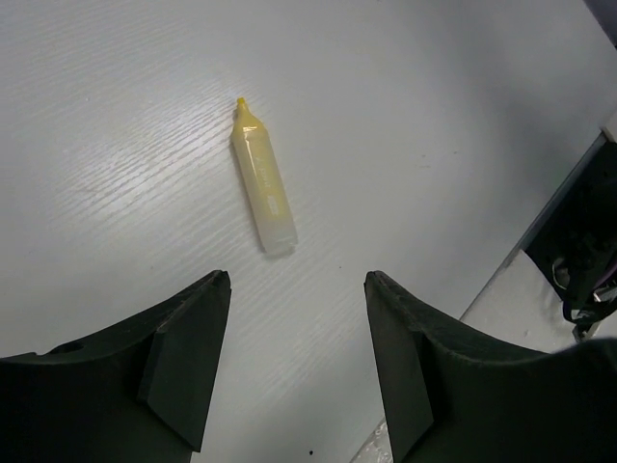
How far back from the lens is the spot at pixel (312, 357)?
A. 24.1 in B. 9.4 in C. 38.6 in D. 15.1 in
B. 9.4 in
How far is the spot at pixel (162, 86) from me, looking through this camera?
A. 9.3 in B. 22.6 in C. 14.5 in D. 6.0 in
A. 9.3 in
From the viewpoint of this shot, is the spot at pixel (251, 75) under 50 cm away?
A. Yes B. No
A. Yes
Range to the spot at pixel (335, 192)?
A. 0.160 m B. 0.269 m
B. 0.269 m
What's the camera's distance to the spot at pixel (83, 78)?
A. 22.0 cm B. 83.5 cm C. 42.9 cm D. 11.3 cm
A. 22.0 cm
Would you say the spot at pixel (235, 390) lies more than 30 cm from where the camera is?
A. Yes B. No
B. No
